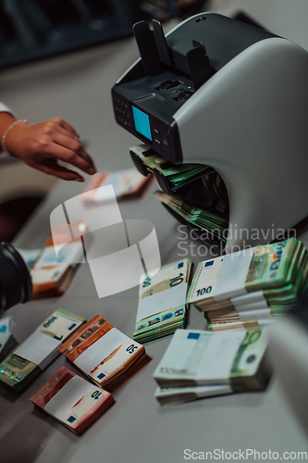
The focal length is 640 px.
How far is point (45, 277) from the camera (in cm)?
96.2
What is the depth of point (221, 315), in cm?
74.6
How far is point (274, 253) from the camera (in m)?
0.721
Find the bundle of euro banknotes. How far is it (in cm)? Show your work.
Location: (251, 285)
Edge pixels: (195, 306), (307, 264)
Apparent span = sqrt((307 - 195)**2 + (306 - 264)**2) = 120 px
True span ~ 13.5 cm
Distance from the camera = focal length * true span / apparent span = 640 * 13.5 / 120 = 72.0 cm
